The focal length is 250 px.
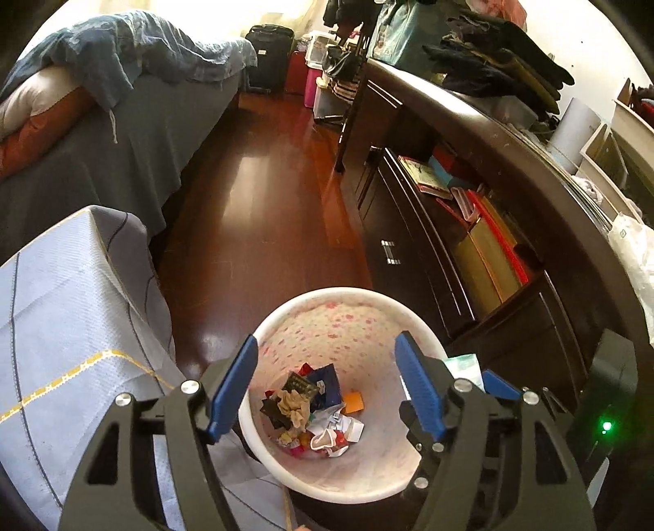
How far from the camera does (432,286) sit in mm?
498

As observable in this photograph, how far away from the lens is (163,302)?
41.0cm

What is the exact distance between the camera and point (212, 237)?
0.811 m

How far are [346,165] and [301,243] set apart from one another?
476 mm

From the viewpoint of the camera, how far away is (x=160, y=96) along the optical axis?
402mm

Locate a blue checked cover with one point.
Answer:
(61,326)

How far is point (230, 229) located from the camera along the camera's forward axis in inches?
33.61

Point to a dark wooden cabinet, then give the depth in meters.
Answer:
[469, 266], 0.468 meters

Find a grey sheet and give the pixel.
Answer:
[122, 163]

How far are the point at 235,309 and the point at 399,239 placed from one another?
0.496 m

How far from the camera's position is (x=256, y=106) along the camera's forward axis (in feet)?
5.471

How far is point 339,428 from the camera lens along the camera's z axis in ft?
1.169

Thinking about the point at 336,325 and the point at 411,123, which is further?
the point at 411,123

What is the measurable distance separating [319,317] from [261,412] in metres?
0.203

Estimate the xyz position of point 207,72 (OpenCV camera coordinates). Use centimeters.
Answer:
(-43.7, -72.3, 61.7)

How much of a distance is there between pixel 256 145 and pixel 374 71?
778mm

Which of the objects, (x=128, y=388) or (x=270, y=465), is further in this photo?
(x=270, y=465)

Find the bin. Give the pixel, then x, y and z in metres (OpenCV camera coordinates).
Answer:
(327, 292), at (-0.001, 0.022, 0.258)

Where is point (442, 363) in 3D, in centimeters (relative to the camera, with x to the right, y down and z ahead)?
(4.5, 3.6, 8.6)

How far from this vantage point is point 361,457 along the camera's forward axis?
28.4 centimetres

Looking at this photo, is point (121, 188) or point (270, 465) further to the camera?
point (121, 188)
